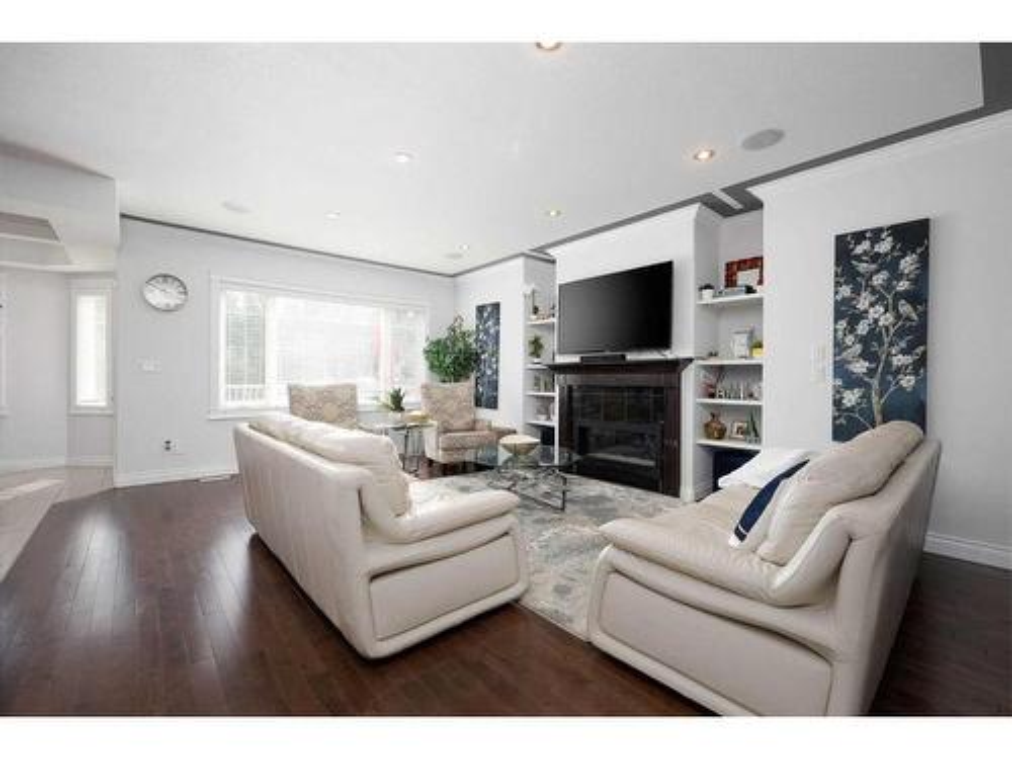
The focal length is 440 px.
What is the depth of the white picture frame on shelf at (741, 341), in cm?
395.5
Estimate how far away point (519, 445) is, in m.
3.80
